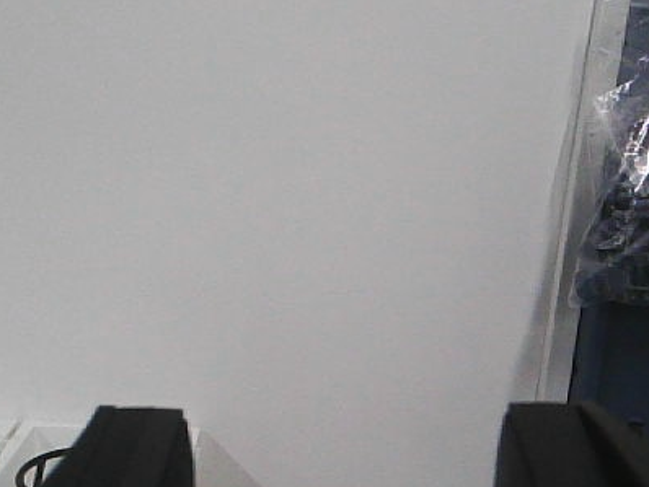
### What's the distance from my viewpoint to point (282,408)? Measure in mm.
751 mm

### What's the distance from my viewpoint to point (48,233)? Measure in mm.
706 mm

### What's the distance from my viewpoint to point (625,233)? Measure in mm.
638 mm

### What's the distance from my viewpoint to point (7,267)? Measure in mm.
710 mm

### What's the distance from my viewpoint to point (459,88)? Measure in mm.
699 mm

